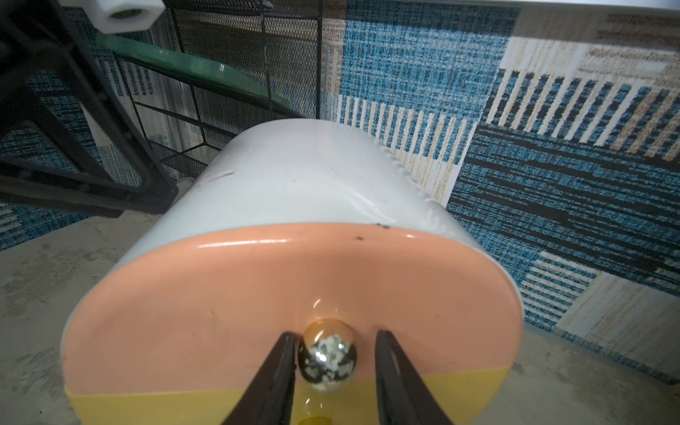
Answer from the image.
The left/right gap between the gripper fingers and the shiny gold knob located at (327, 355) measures 0.4cm to the left.
